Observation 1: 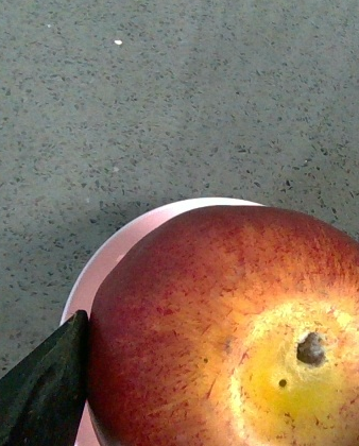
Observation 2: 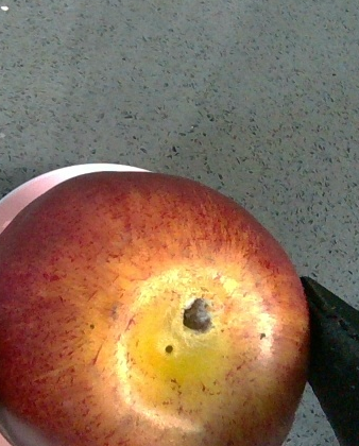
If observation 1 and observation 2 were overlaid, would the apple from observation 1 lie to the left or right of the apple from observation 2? Right.
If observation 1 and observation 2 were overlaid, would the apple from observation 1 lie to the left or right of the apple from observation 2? Right.
